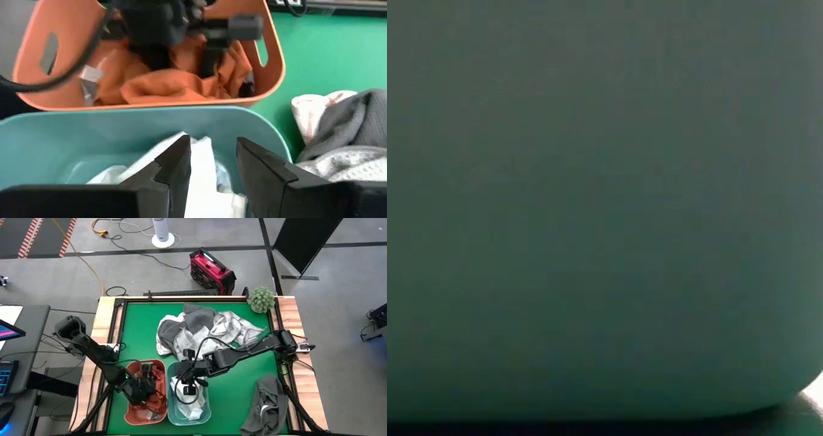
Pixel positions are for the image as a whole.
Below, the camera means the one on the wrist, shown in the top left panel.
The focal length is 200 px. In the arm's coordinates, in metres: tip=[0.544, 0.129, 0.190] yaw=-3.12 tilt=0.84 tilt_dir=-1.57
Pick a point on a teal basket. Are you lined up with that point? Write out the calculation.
Teal basket: at (72, 139)
Spot straight below the gripper: (203, 178)
Offset right in the image ≈ -0.152 m
Offset up in the image ≈ 0.040 m
Image right, in the arm's axes = (cos(yaw), sin(yaw)) = (cos(-3.12), sin(-3.12)) = (-1.000, -0.022)
Image up, in the arm's axes = (-sin(yaw), cos(yaw)) = (0.022, -1.000)
Move = offset right × image right + offset up × image up = -0.152 × (-1.000, -0.022) + 0.040 × (0.022, -1.000) = (0.153, -0.037) m
New position = tip + move = (0.544, 0.129) + (0.153, -0.037) = (0.697, 0.092) m
Distance to move = √(0.153² + (-0.037)²) = 0.157 m
Lined up (within 0.02 m)? 0.157 ≥ 0.02, so no
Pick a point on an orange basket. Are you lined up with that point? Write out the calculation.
Orange basket: at (269, 66)
Spot straight below the gripper: (203, 178)
Offset right in the image ≈ 0.075 m
Offset up in the image ≈ 0.114 m
Image right, in the arm's axes = (cos(yaw), sin(yaw)) = (cos(-3.12), sin(-3.12)) = (-1.000, -0.022)
Image up, in the arm's axes = (-sin(yaw), cos(yaw)) = (0.022, -1.000)
Move = offset right × image right + offset up × image up = 0.075 × (-1.000, -0.022) + 0.114 × (0.022, -1.000) = (-0.072, -0.116) m
New position = tip + move = (0.544, 0.129) + (-0.072, -0.116) = (0.472, 0.013) m
Distance to move = √((-0.072)² + (-0.116)²) = 0.137 m
Lined up (within 0.02 m)? 0.137 ≥ 0.02, so no
